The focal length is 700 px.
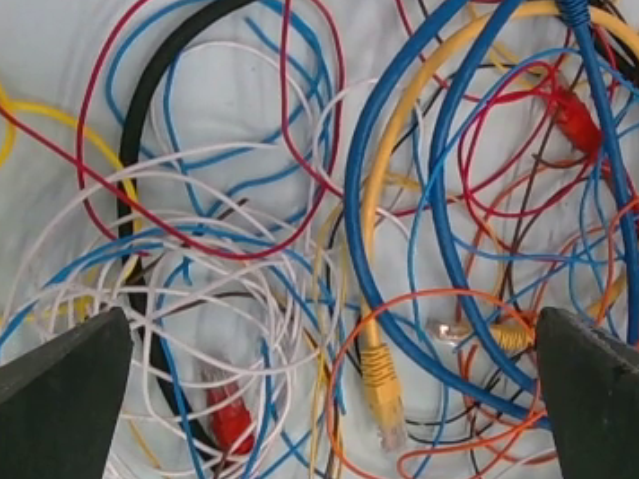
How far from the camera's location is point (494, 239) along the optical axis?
301 millimetres

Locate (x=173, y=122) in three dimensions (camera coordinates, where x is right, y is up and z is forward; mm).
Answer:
(-53, 42, 255)

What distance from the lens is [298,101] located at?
27.1cm

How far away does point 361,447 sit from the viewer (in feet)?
0.96

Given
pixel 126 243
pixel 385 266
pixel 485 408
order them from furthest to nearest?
pixel 485 408 > pixel 385 266 > pixel 126 243

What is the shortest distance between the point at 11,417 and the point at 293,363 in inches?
6.69

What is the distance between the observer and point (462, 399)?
30.8 cm

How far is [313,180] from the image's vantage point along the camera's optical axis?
10.73 inches

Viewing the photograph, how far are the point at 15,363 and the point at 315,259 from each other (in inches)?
6.66

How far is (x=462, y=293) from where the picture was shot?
275mm

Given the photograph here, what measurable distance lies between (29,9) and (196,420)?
156mm

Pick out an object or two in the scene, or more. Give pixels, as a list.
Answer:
- cables (440,239)

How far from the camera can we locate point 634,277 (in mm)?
309

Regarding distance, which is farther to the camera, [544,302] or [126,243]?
[544,302]

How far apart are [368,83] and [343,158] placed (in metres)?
0.03

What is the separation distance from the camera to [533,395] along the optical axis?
12.08 inches

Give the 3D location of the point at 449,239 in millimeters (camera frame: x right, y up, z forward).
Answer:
(50, 0, 269)
